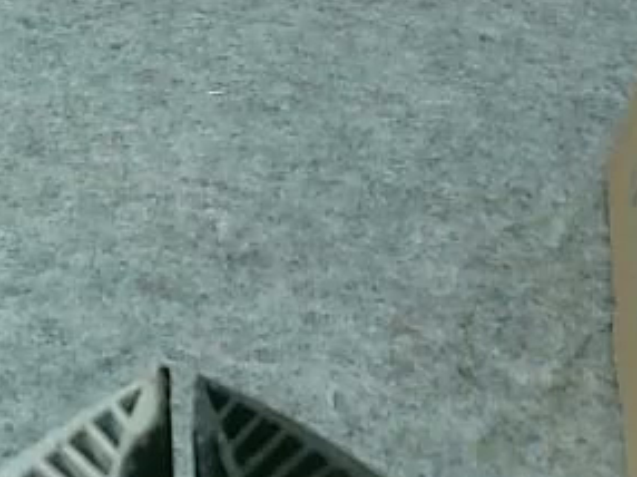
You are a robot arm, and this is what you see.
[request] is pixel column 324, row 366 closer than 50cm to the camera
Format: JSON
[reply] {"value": true}
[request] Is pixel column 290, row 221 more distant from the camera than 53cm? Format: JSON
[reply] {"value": false}
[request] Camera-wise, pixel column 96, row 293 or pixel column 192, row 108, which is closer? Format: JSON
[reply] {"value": "pixel column 96, row 293"}
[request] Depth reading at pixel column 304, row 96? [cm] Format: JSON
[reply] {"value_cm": 40.7}
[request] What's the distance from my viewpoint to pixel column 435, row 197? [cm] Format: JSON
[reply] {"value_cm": 36.7}
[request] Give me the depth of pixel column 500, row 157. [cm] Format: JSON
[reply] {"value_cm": 38.7}
